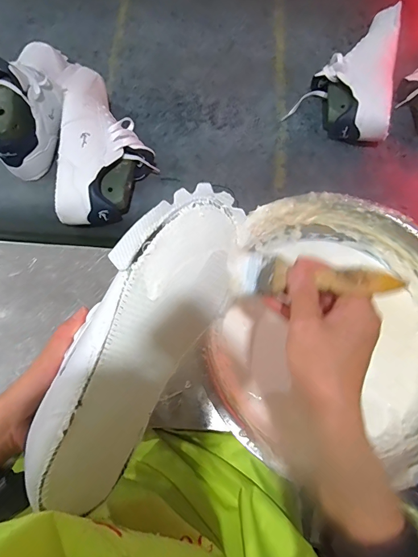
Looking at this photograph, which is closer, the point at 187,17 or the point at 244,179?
the point at 244,179

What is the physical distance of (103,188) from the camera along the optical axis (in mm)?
550

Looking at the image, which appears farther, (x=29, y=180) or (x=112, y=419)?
(x=29, y=180)

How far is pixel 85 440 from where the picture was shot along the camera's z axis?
0.279m

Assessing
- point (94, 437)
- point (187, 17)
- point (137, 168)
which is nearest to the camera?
point (94, 437)

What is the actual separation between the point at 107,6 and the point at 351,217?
2.262 ft

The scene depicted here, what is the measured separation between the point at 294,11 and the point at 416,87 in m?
0.309

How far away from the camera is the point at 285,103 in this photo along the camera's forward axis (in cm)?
67.3

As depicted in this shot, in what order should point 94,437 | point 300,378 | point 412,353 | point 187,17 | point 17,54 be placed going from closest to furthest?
point 300,378, point 94,437, point 412,353, point 17,54, point 187,17

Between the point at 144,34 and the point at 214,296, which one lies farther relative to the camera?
the point at 144,34

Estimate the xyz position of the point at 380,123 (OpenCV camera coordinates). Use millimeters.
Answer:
(280, -253, 582)

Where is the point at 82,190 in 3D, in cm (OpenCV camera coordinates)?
(-18.3, -12.8, 52.8)

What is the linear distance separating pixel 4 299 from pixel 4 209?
7.22 inches

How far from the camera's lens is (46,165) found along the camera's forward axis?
0.612 meters

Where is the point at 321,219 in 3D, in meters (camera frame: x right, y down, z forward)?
(0.152, -0.080, 0.487)

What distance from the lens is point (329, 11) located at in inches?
29.29

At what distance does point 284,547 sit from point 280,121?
63.7 centimetres

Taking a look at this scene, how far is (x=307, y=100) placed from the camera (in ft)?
2.213

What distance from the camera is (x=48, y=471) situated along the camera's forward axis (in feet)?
0.874

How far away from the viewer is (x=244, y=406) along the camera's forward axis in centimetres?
44.0

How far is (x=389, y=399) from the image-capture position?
0.454m

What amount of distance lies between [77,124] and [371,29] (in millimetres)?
547

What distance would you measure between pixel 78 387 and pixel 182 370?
219 millimetres
